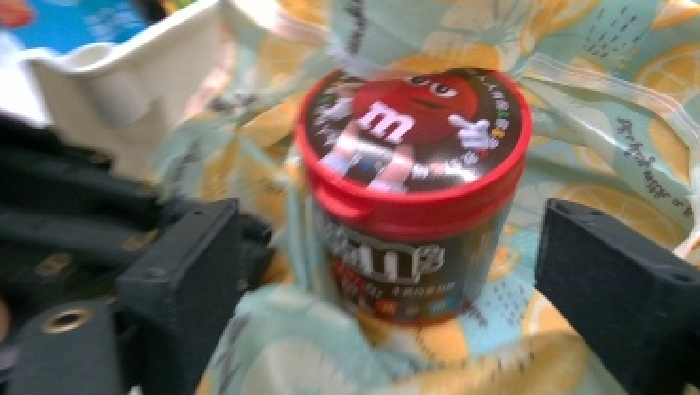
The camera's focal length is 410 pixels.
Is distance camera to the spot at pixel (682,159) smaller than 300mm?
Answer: Yes
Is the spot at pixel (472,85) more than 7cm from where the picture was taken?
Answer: Yes
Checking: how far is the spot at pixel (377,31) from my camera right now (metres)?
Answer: Roughly 0.121m.
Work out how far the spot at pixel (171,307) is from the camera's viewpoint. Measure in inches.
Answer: I'd estimate 2.5in.
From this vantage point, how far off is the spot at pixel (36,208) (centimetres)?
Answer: 12.0cm, roughly.
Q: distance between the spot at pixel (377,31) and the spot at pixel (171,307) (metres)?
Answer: Somewhere around 0.095m.
